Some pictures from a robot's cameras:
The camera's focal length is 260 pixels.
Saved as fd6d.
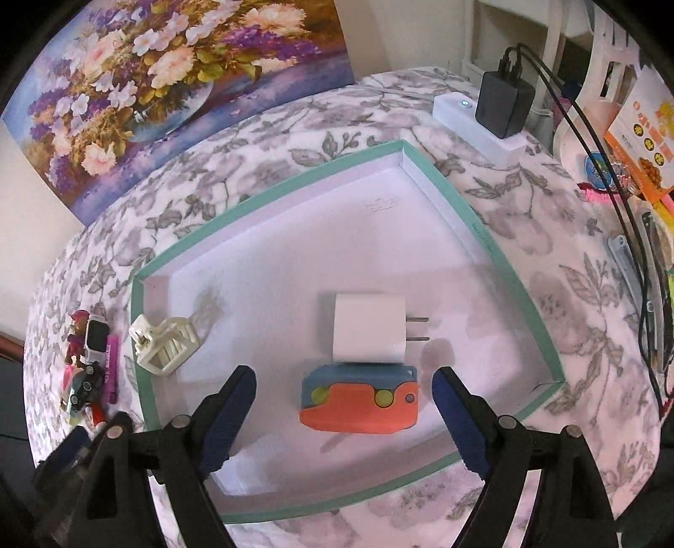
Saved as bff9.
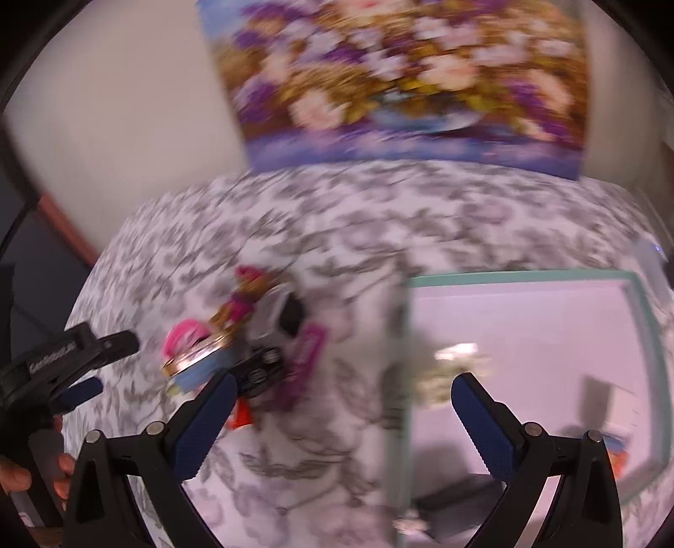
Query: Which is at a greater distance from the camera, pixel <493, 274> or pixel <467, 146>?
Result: Pixel <467, 146>
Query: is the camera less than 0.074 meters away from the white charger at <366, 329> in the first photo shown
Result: No
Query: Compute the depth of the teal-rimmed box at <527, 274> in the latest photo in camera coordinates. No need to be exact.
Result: 0.19 meters
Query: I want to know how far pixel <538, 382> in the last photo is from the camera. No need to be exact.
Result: 0.16 meters
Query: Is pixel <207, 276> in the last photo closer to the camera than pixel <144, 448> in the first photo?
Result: No
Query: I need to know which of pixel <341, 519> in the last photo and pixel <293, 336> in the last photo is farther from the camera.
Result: Pixel <293, 336> in the last photo
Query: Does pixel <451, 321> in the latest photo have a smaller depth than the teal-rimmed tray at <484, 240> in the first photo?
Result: No
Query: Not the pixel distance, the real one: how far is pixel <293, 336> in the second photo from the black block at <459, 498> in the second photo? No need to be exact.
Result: 0.19 meters
